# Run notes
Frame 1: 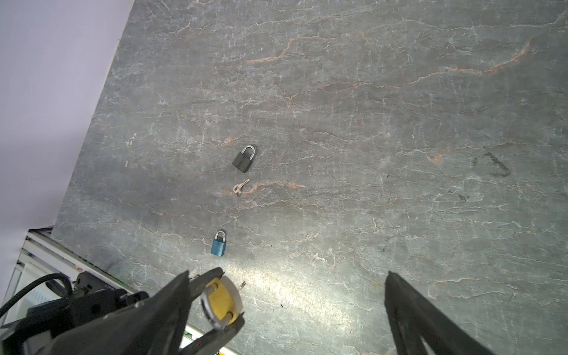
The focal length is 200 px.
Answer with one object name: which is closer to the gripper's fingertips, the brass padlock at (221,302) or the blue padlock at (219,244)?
The brass padlock
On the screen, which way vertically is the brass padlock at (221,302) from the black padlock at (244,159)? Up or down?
Down
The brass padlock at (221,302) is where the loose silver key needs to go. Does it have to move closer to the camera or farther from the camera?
Closer
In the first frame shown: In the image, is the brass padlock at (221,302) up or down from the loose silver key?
Down
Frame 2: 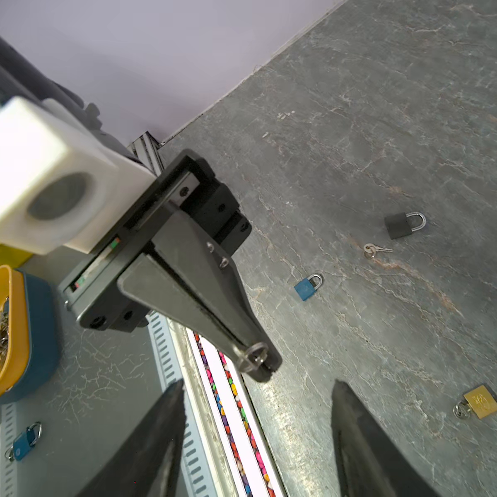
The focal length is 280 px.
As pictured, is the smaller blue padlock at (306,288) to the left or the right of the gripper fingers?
Right
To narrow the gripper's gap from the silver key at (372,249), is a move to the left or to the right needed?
Right
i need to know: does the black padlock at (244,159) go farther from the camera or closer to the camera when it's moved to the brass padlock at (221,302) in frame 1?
Closer
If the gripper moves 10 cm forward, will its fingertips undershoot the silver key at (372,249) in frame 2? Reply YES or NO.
YES
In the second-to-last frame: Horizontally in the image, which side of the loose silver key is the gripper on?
Right
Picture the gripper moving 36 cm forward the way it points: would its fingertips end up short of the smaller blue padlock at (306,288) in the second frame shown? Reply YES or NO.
NO
